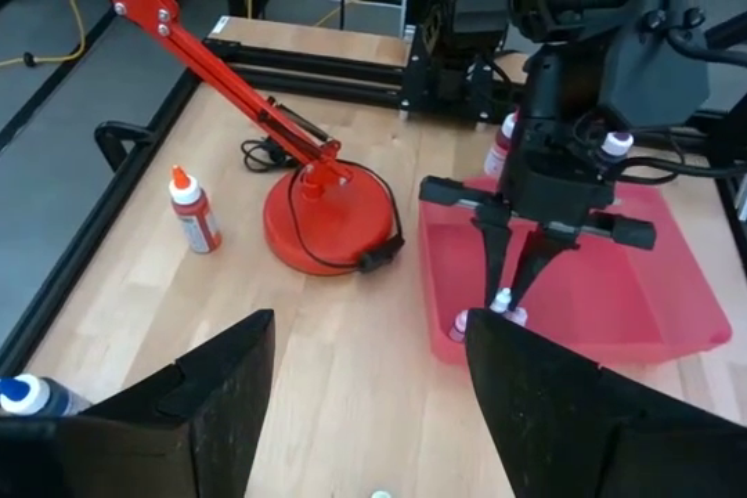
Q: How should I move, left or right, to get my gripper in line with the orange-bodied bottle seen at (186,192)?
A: Left
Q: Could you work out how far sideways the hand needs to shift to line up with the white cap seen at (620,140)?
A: Right 0.189 m
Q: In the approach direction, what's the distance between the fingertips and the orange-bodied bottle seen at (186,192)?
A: 0.326 m
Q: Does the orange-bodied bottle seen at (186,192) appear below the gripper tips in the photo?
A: No
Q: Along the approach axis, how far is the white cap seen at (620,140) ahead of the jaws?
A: 0.221 m
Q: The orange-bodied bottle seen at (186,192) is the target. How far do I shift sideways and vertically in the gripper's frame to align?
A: Left 0.153 m and down 0.036 m
